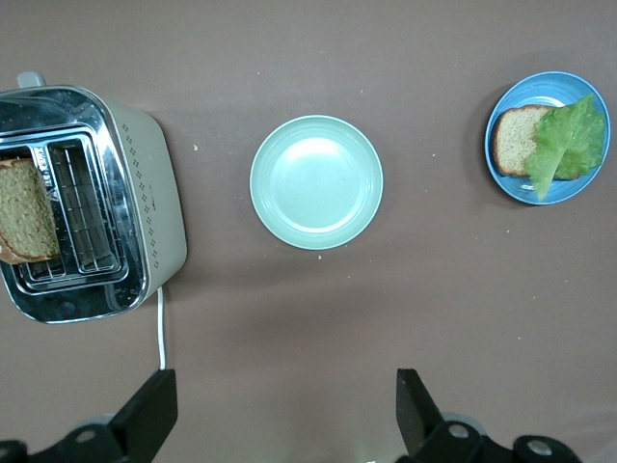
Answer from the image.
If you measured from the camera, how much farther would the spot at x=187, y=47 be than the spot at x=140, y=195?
4.7in
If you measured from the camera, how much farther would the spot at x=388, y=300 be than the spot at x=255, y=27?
3.3in
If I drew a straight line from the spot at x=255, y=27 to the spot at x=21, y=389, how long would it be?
26.8in
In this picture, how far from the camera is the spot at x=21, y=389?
23.9in
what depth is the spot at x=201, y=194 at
22.5in
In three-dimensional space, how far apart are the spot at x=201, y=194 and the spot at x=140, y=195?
6.3in
